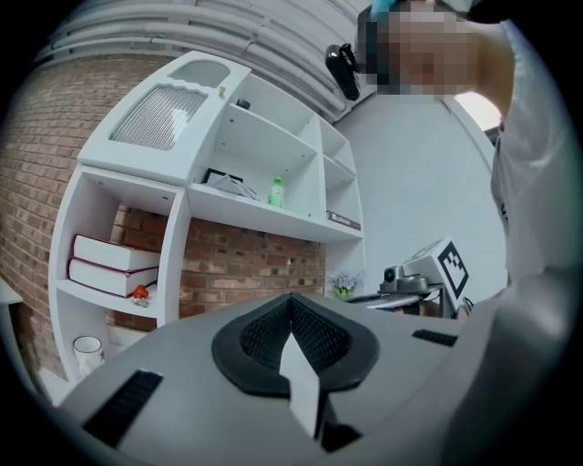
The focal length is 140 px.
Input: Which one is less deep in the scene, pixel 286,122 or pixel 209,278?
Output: pixel 209,278
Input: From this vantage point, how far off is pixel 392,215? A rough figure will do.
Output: 79 cm
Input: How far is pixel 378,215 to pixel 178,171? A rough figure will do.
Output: 106 cm
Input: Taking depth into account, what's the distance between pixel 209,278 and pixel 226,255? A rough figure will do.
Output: 11 cm
